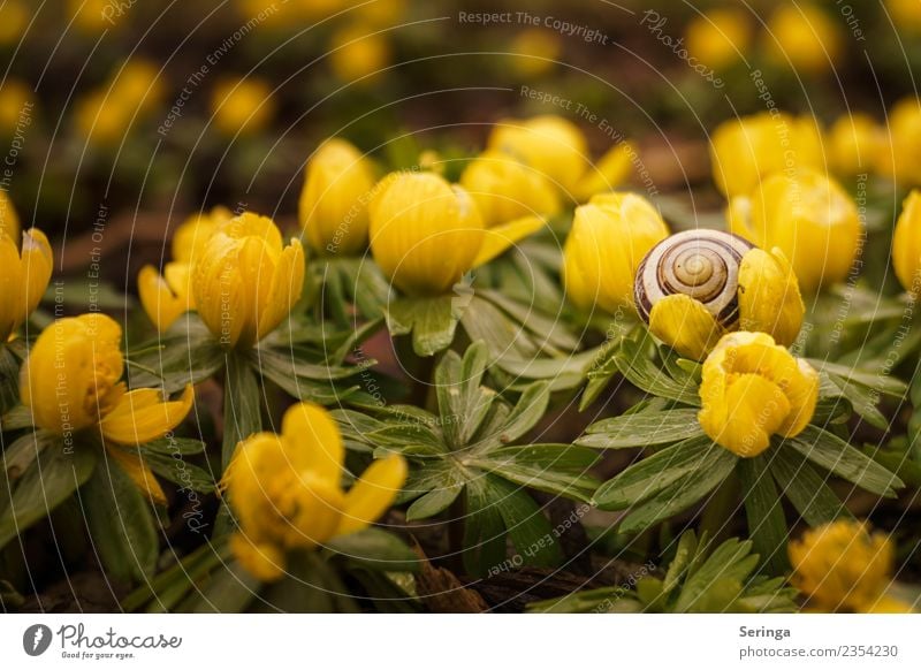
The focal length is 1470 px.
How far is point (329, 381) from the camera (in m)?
0.273
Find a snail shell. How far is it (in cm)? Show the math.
Pixel: (694, 273)
Edges: (637, 279), (738, 268)
Apparent size = sqrt((738 - 637)**2 + (279 - 268)**2) = 102 px
True size ~ 1.7 cm
Distance from the camera = focal length * true size / apparent size = 1470 * 1.7 / 102 = 24.5 cm
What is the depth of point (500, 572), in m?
0.261
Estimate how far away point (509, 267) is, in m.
0.324
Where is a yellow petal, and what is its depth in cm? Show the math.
Pixel: (769, 296)
Edges: (756, 249), (784, 344)
Apparent size = sqrt((784 - 756)**2 + (344 - 249)**2) = 99 px
True size ~ 1.7 cm
Distance from the camera = focal length * true size / apparent size = 1470 * 1.7 / 99 = 25.2 cm
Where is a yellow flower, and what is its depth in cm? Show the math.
Pixel: (96, 391)
Edges: (38, 339), (165, 497)
Apparent size = sqrt((165 - 38)**2 + (497 - 339)**2) = 203 px
True size ~ 3.3 cm
Distance from the camera = focal length * true size / apparent size = 1470 * 3.3 / 203 = 23.9 cm
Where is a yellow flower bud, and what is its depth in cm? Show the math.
Pixel: (301, 490)
Edges: (231, 546), (400, 456)
Apparent size = sqrt((400 - 231)**2 + (546 - 456)**2) = 191 px
True size ~ 3.0 cm
Distance from the camera = focal length * true size / apparent size = 1470 * 3.0 / 191 = 23.1 cm
